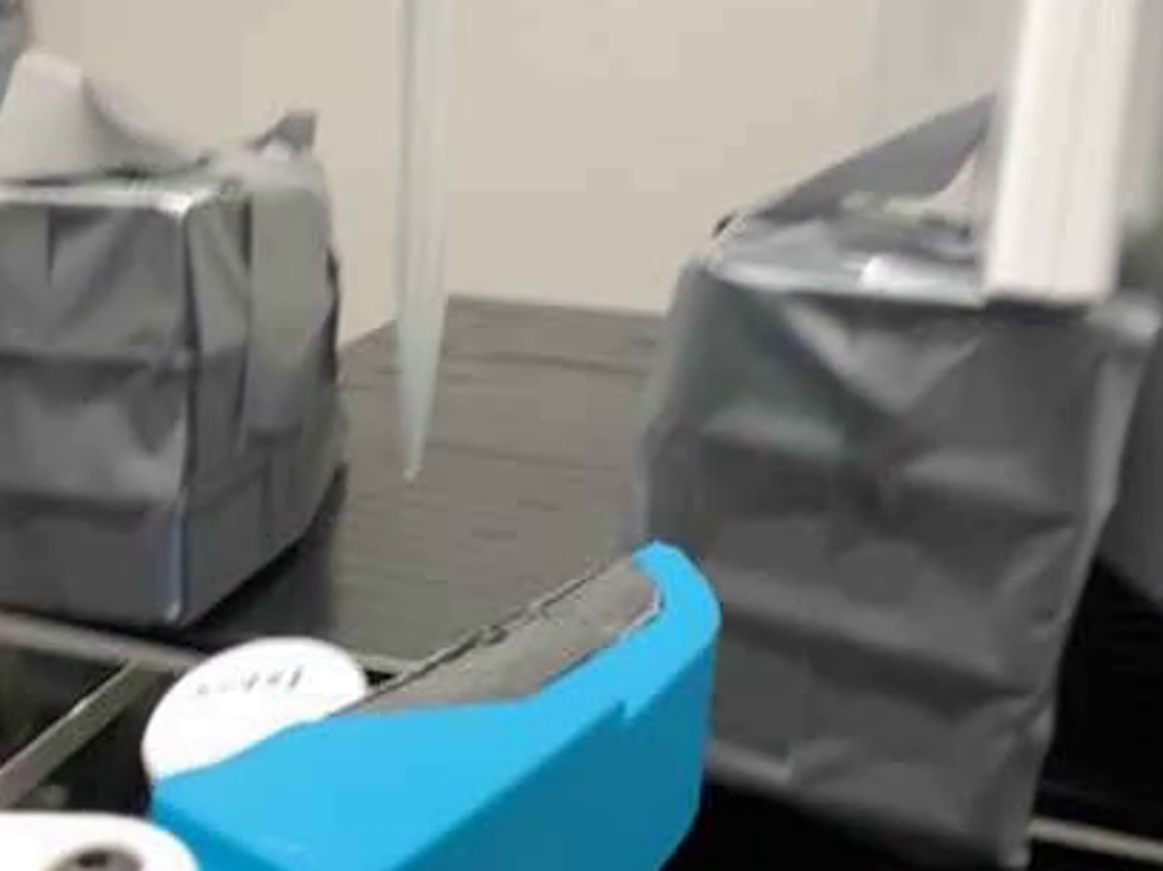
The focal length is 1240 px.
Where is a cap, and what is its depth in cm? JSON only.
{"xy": [252, 706], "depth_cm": 22.2}
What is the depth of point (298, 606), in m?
0.353
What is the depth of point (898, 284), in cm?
23.1
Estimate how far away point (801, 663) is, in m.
0.257
